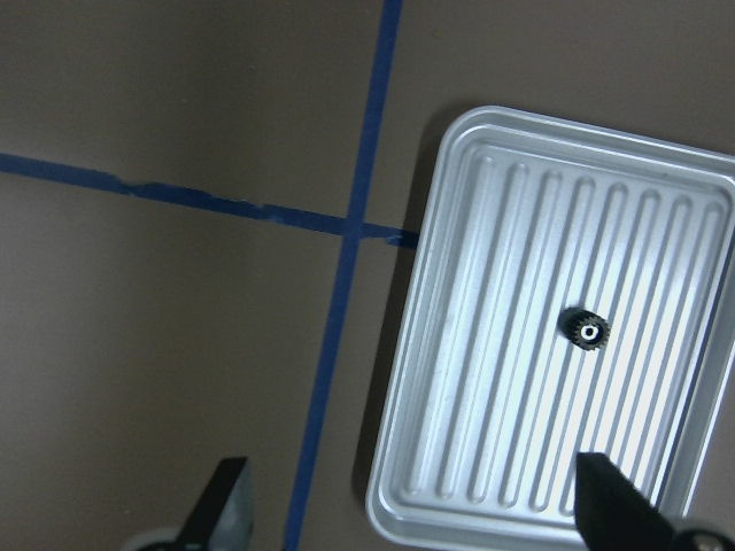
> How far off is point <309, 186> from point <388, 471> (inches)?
Roughly 6.9 in.
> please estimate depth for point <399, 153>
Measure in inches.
Roughly 11.8 in.
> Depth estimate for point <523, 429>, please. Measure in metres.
Roughly 0.326 m.
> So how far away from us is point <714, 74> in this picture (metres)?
Roughly 0.304 m.
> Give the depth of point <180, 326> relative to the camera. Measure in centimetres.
Roughly 30.6 cm.
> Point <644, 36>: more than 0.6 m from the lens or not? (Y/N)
N.
